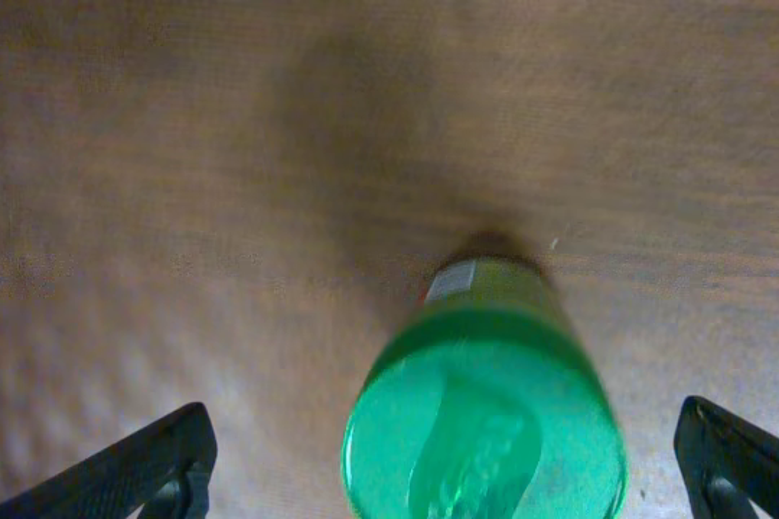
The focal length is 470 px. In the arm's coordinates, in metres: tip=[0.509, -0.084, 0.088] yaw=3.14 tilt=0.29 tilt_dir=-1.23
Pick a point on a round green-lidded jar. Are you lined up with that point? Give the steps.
Round green-lidded jar: pixel (483, 440)
Where the gripper would land: (447, 408)
Offset right in the image ≈ 0.008 m
Offset up in the image ≈ -0.007 m
Image right, in the arm's axes = (cos(yaw), sin(yaw)) = (cos(3.14), sin(3.14)) = (-1.000, 0.002)
Image up, in the arm's axes = (-sin(yaw), cos(yaw)) = (-0.002, -1.000)
Move = offset right × image right + offset up × image up = 0.008 × (-1.000, 0.002) + (-0.007) × (-0.002, -1.000) = (-0.008, 0.007) m
New position = tip + move = (0.509, -0.084) + (-0.008, 0.007) = (0.501, -0.077) m
Distance to move = √((-0.008)² + 0.007²) = 0.011 m
Lined up (within 0.02 m)? 0.011 < 0.02, so yes
